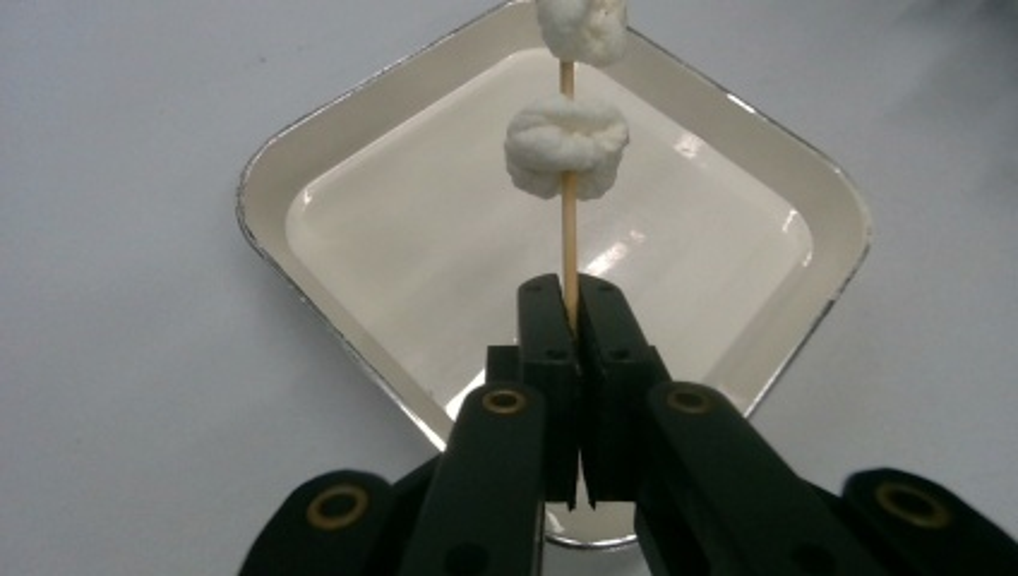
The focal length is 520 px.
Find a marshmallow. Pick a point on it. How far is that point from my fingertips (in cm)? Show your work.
Where the fingertips would meet: at (553, 322), depth ≈ 11.4 cm
Marshmallow: at (567, 135), depth ≈ 9.6 cm
Ahead = object depth − fingertip depth = 9.6 − 11.4 = -1.8 cm
Right of the fingertips ≈ 0.1 cm
Down from the fingertips ≈ -3.6 cm
Straight-line distance = √(ahead² + right² + down²) = √((-1.8)² + 0.1² + (-3.6)²) = 4.0 cm
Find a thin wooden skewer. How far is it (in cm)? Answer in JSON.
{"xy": [570, 183], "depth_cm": 9.9}
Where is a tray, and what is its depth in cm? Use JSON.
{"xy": [387, 217], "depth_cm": 16.5}
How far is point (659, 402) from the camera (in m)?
0.069
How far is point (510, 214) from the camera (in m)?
0.169
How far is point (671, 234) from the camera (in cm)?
17.1
